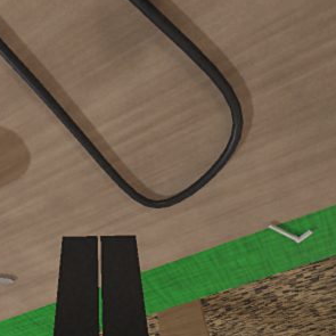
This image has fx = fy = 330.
### Please report the distance between the lens and the hex key near (x=290, y=235). Answer in centimetres.
That's 26.2 centimeters.

### Please report the distance between the lens and point (x=298, y=53). Answer in centimetres.
That's 18.5 centimeters.

### Please report the distance between the lens and point (x=225, y=12). Answer in centimetres.
That's 16.7 centimeters.

### Please report the distance between the lens and point (x=178, y=250). Answer in centimetres.
That's 25.9 centimeters.

### Please report the distance between the lens and point (x=156, y=147). Answer in centimetres.
That's 20.2 centimeters.

### Please report the distance between the lens and point (x=182, y=334). Answer in centimetres.
That's 136.8 centimeters.

### What's the camera depth reading for point (x=323, y=42)? Answer in centimetres.
Approximately 18.5 centimeters.

